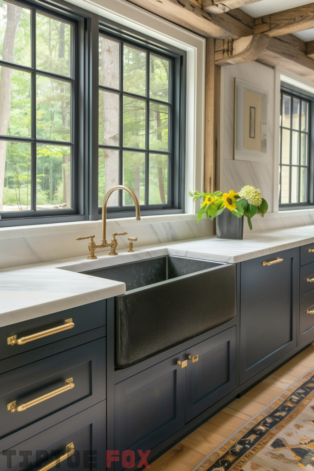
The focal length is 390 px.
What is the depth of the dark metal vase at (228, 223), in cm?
268.2
